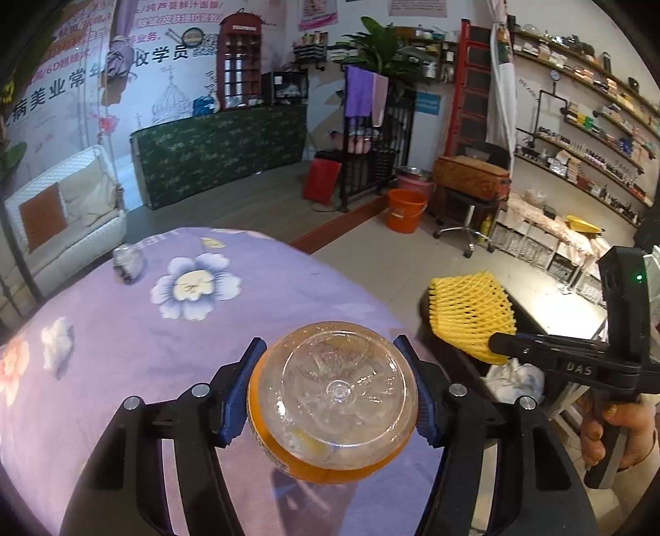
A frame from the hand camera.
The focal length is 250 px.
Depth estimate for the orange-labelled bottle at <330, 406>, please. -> Along the camera's viewing axis, the orange-labelled bottle at <330, 406> is 8 centimeters out.
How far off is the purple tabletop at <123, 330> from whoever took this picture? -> The purple tabletop at <123, 330> is at a depth of 27 centimeters.
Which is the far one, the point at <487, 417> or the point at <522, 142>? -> Measured from the camera, the farther of the point at <487, 417> and the point at <522, 142> is the point at <522, 142>.
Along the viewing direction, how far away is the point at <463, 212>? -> Measured from the camera, the point at <463, 212> is 192 centimeters away.
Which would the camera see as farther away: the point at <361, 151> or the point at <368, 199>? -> Of the point at <361, 151> and the point at <368, 199>, the camera is farther from the point at <368, 199>.
